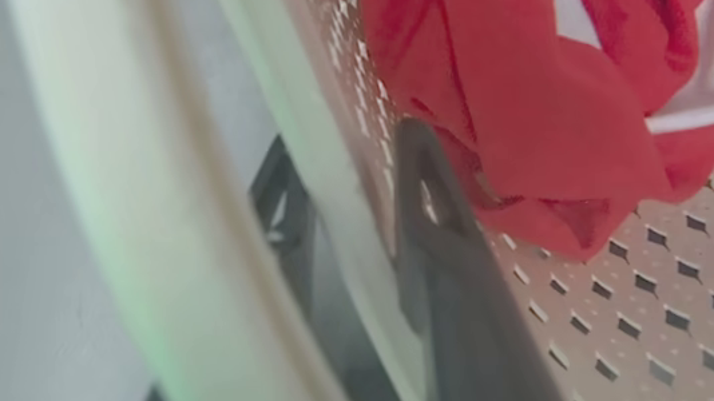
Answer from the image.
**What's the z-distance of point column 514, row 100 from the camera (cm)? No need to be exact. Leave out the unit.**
17

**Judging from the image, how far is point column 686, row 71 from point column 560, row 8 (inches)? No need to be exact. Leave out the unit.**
2

